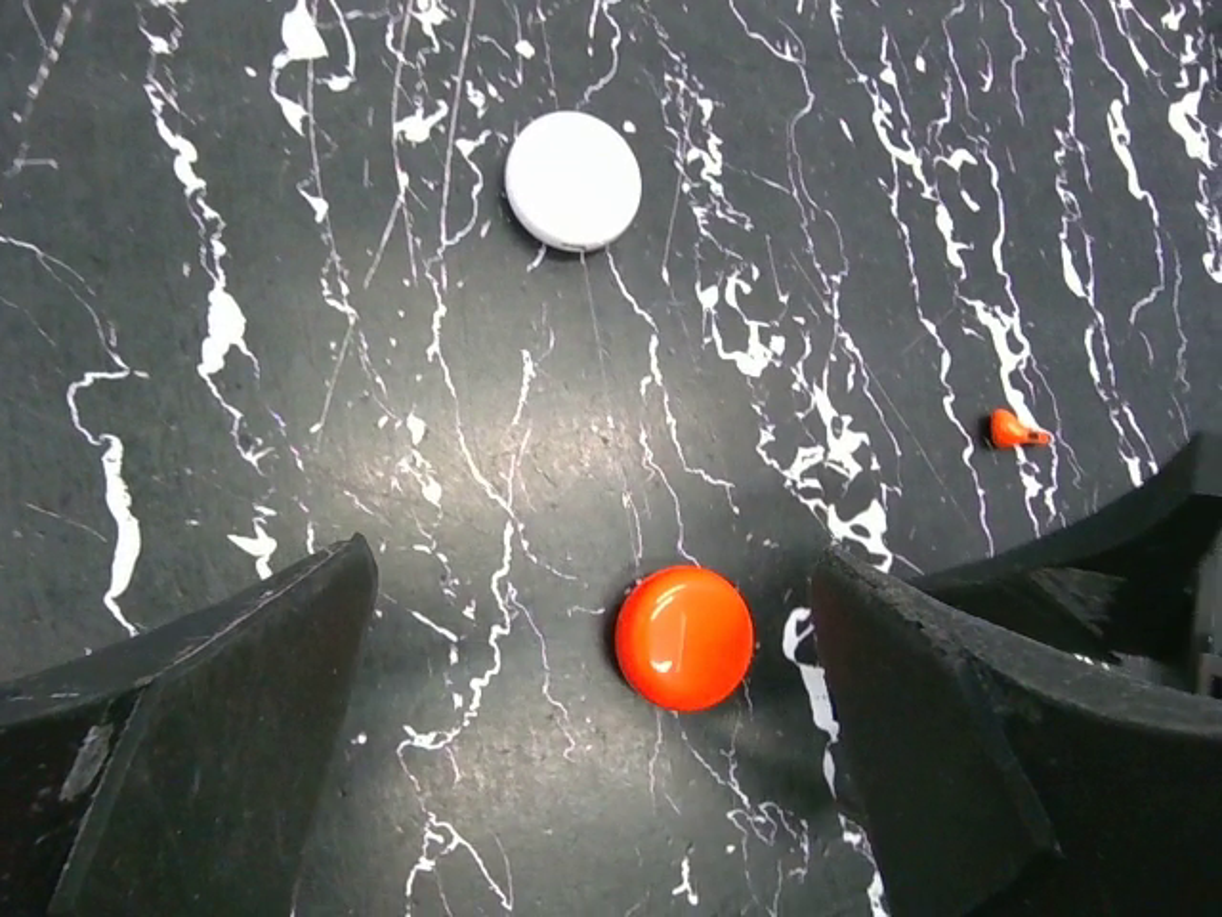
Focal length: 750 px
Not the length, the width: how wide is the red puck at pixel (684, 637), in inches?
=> 1.9 inches
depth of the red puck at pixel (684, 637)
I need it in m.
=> 0.249 metres
